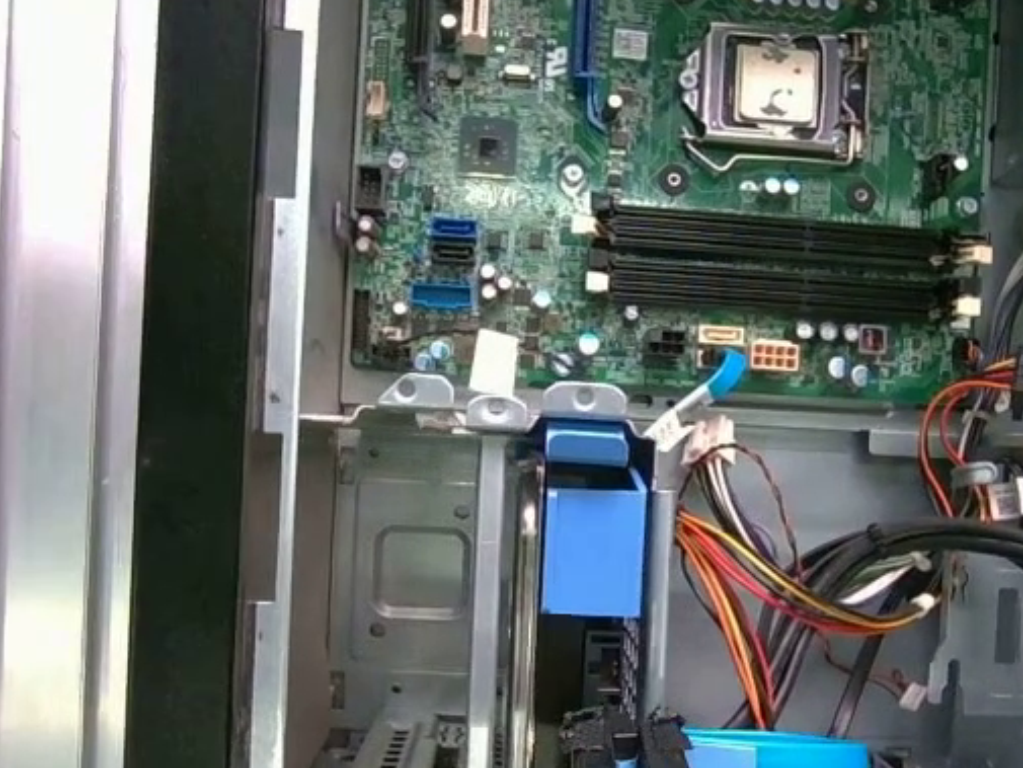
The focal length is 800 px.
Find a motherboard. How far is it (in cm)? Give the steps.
Pixel: (641, 163)
Endpoints: (354, 167), (982, 178)
Apparent span = √((982 − 354)² + (178 − 167)²) = 628 px
Physical span ≈ 25.0 cm
Depth = focal length × physical span / apparent span = 800 × 25.0 / 628 = 31.8 cm
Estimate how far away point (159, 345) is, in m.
0.14
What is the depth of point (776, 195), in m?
0.31
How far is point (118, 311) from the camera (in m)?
0.32
